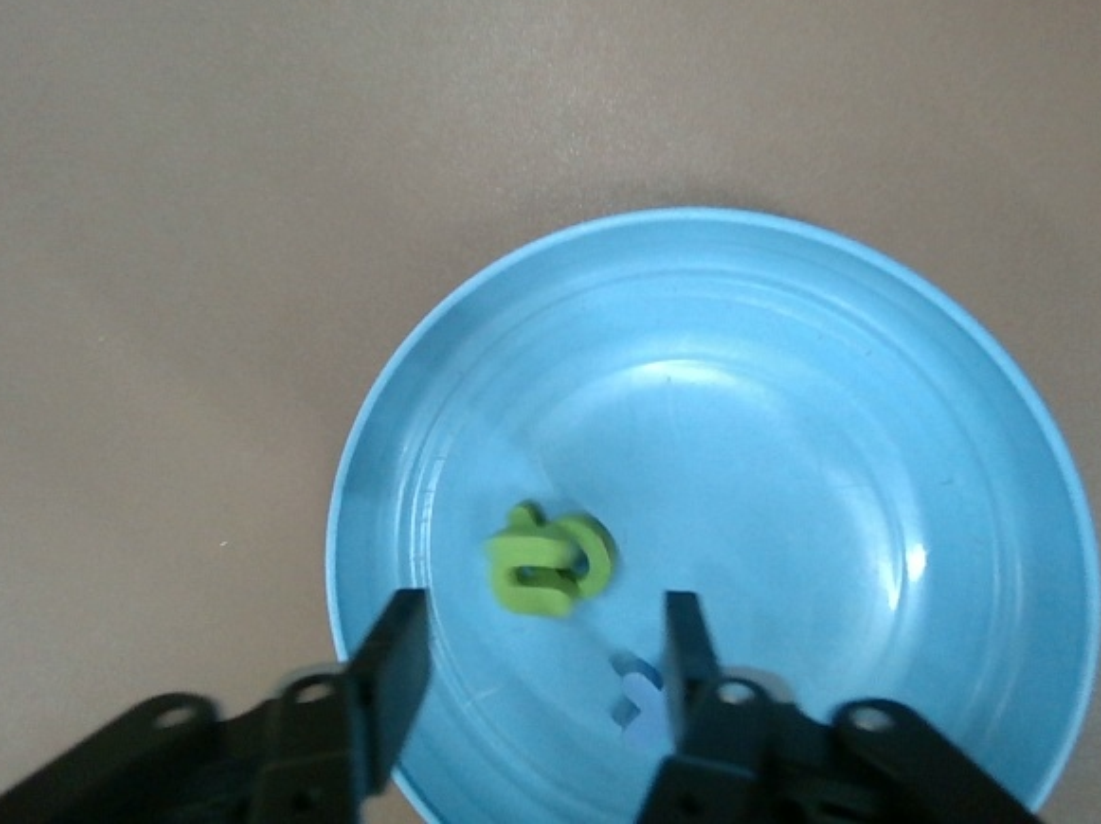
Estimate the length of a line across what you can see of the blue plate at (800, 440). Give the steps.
True size ~ 19.3 cm
Edge pixels: (329, 529), (1085, 498)
Size in the image = sqrt((1085 - 329)**2 + (529 - 498)**2) = 757 px
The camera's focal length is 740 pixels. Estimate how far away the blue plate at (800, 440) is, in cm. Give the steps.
Distance = focal length * true size / size in the image = 740 * 19.3 / 757 = 18.9 cm
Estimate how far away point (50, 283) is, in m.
0.246
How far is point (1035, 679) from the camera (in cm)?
18.1
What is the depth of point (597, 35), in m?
0.210
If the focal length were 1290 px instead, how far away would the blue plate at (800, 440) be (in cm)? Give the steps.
Distance = focal length * true size / size in the image = 1290 * 19.3 / 757 = 32.9 cm
